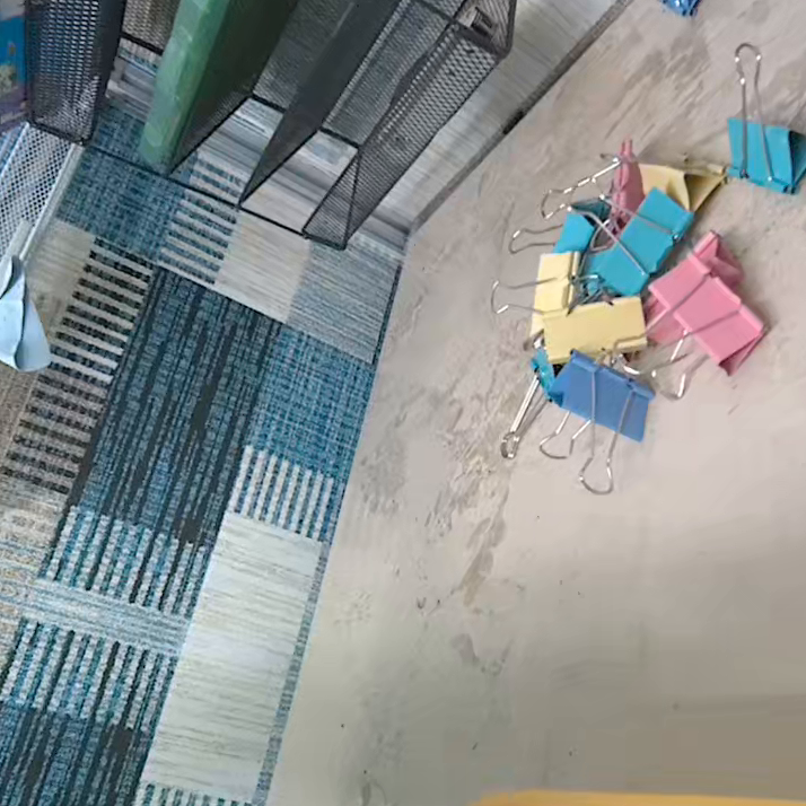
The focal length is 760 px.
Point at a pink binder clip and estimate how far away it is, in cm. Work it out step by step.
Pixel: (695, 309)
Opposite edges: (669, 270), (744, 357)
Span in the image = √((744 − 669)² + (357 − 270)²) = 115 px
True span ≈ 5.3 cm
Depth = focal length × true span / span in the image = 760 × 5.3 / 115 = 35.0 cm
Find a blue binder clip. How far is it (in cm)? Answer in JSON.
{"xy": [770, 154], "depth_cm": 35.2}
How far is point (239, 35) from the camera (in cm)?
58.7
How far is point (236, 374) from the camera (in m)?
0.835
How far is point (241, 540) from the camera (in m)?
0.810
